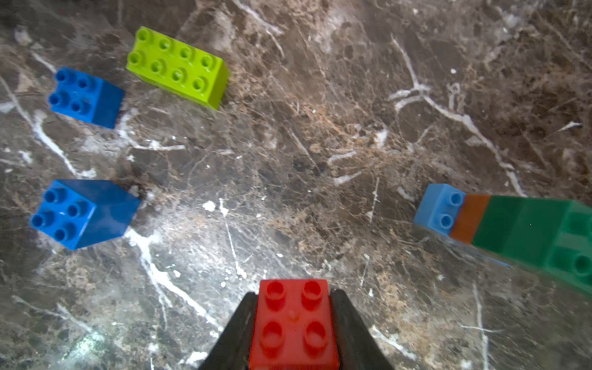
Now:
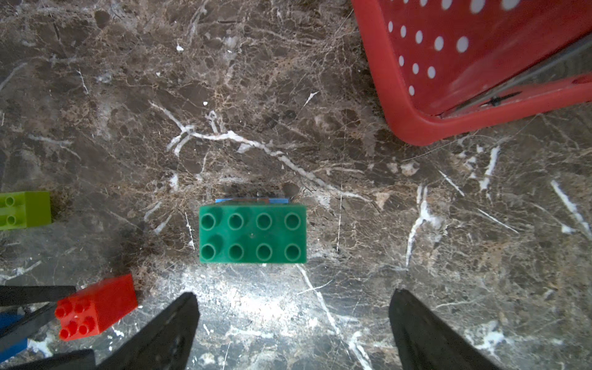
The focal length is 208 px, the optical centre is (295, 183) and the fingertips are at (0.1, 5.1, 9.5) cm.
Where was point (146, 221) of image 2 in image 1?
[329, 164]
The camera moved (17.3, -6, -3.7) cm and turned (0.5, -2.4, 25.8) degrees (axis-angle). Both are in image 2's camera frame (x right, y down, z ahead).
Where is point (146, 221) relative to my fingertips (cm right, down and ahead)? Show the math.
In image 1: (329, 164)
Lens distortion: small
With the camera's turn undone = (329, 164) rotated by (-0.5, 2.4, -25.8) degrees = (326, 151)
Disparity in x = 326 − 146 = 180 px
Pixels from centre = 326 − 295 = 31 px
Depth = (focal length × move right − pixels from centre × move ahead) / disparity = (208 × 17.3 − 31 × (-3.7)) / 180 = (3598.4 − (-114.7)) / 180 = 3713.1 / 180 = 20.6 cm
Right of the camera ≈ -14.8 cm
Down from the camera ≈ 3.5 cm
From the fingertips = (right, down, depth) − fingertips = (-14.8, 3.5, 20.6) − (0.1, 5.1, 9.5) = (-14.9, -1.6, 11.1) cm
If I closed now, would that point be between the fingertips? no
